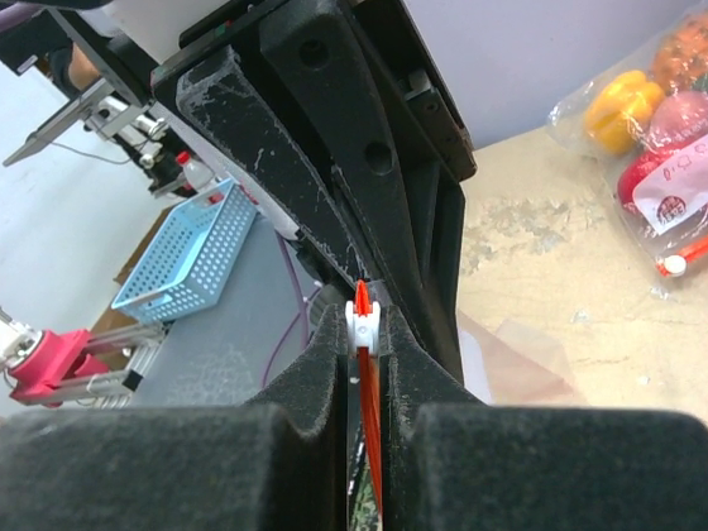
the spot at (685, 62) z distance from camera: 47 cm.
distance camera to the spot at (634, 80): 50 cm.
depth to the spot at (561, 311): 47 cm.
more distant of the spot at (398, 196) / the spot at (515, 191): The spot at (515, 191).
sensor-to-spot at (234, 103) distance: 13 cm.
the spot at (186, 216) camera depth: 114 cm.
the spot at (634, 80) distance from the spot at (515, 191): 18 cm.
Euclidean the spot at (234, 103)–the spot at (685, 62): 52 cm.
